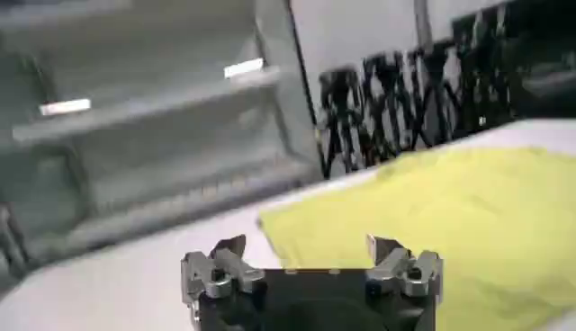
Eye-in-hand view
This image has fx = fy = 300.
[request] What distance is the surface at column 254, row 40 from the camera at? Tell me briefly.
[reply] 137.5 cm.
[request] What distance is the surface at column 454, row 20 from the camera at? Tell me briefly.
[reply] 183.7 cm.
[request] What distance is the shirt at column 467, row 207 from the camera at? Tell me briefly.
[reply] 38.0 cm.
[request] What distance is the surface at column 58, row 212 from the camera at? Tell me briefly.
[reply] 102.4 cm.
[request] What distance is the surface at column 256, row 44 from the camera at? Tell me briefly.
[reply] 137.6 cm.
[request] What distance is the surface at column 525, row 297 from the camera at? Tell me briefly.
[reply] 23.5 cm.
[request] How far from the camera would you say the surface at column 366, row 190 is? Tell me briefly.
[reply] About 50.3 cm.
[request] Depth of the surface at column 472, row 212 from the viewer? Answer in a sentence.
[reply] Its depth is about 36.5 cm.
